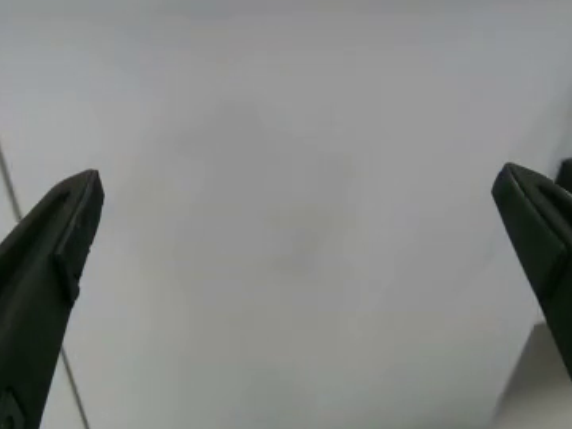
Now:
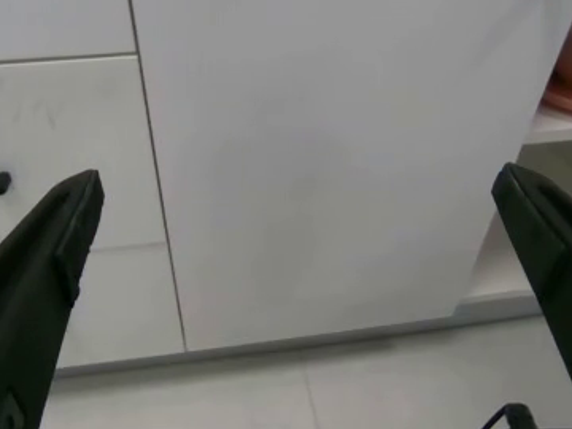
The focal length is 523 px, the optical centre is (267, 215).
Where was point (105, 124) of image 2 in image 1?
hidden
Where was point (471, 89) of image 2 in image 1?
[481, 291]
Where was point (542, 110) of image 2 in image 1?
hidden
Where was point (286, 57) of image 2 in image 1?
[254, 292]
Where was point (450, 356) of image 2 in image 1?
out of view
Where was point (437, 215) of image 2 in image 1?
[443, 413]
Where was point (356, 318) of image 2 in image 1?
out of view
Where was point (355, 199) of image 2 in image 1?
[345, 416]
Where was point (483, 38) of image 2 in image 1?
[497, 240]
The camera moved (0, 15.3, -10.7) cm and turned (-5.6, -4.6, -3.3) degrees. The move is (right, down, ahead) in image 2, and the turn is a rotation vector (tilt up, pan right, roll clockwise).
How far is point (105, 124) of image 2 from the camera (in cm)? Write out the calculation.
Same point in image 1: hidden, so can't triangulate
Depth by eye ≈ 46.0 cm
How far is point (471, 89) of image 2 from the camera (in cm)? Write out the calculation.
Same point in image 1: (481, 291)
Lens distortion: small
Without the rotation = (481, 291) rotated by (5.6, 4.6, 3.3) degrees = (526, 255)
Shift in y = 255 − 89 = 166 px
Pixels from centre = 255 − 215 = 40 px
Depth = (focal length × move down − pixels from centre × move ahead) / shift = (523 × 15.3 − 40 × (-10.7)) / 166 = (8001.9 − (-428)) / 166 = 8429.9 / 166 = 50.8 cm
